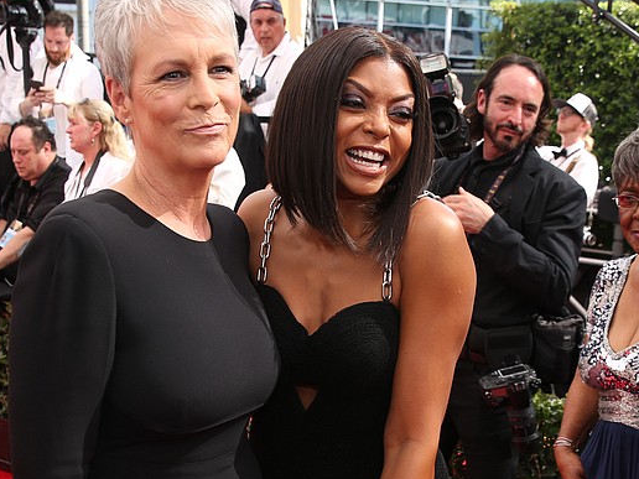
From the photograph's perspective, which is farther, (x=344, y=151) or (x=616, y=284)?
(x=616, y=284)

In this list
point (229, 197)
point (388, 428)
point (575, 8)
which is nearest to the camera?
point (388, 428)

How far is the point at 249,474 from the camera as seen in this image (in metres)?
1.67

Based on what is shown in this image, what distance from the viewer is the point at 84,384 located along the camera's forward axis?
1394mm

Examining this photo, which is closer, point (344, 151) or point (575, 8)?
point (344, 151)

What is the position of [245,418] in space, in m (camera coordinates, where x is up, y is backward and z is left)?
(-0.34, -1.63, 0.14)

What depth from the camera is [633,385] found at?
2.31m

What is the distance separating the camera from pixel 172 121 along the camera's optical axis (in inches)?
60.5

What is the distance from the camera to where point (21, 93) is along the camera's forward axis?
776 centimetres

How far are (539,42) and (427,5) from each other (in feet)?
70.4

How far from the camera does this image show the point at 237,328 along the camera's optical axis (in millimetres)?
1576

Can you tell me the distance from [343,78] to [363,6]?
31.1 meters

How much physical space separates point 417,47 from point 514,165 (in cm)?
2788

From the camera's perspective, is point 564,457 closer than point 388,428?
No

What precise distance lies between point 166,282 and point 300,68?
0.51 m

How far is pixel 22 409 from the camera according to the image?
1408 millimetres

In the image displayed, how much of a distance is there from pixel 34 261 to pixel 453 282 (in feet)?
2.55

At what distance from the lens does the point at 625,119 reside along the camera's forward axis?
10.3 metres

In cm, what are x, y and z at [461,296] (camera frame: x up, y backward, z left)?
(-11, -170, -28)

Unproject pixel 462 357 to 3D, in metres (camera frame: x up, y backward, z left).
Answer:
(-0.42, -3.11, -0.52)

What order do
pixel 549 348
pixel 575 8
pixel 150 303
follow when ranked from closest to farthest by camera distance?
pixel 150 303 → pixel 549 348 → pixel 575 8

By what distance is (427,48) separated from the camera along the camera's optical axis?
98.4 feet

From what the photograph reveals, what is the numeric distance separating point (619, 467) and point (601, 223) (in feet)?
20.2
